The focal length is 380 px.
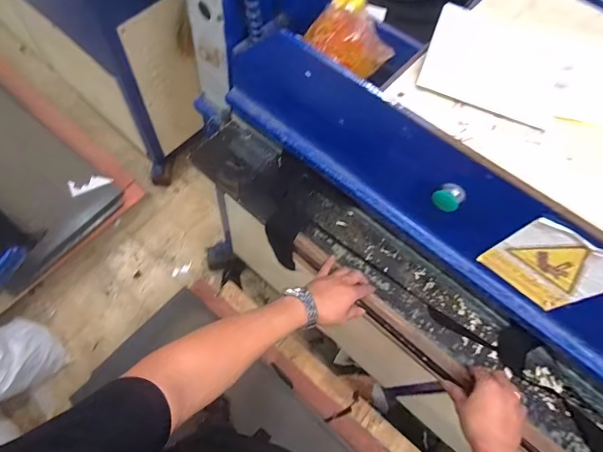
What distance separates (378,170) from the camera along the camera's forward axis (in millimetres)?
712

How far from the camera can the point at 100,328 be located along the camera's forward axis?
5.365ft

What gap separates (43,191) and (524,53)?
217.0 cm

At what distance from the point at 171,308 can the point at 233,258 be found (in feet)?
1.37

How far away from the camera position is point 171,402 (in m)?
0.39

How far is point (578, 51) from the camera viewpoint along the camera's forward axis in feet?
2.19

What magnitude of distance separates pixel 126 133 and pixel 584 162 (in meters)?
2.00

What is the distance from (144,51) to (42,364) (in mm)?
1288

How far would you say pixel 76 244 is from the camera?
66.11 inches

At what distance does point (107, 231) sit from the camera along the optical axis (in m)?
1.80

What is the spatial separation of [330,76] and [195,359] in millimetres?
479

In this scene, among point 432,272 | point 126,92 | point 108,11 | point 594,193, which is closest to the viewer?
point 594,193

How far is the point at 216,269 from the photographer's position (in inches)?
70.83

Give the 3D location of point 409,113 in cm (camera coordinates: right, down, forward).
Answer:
(15.3, -16.3, 58.0)

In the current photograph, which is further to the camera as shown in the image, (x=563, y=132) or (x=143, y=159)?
(x=143, y=159)

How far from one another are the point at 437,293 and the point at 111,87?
206.7 cm

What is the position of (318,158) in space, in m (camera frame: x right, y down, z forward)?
(0.030, -0.133, 0.766)

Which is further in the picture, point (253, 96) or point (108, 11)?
point (108, 11)

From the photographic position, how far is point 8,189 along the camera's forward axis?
1887 millimetres

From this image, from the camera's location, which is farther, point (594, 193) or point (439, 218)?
point (439, 218)

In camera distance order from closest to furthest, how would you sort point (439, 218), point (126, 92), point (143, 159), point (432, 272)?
point (439, 218), point (432, 272), point (126, 92), point (143, 159)

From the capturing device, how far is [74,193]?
5.572 feet

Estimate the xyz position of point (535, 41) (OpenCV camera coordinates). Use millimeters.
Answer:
(368, -294, 666)
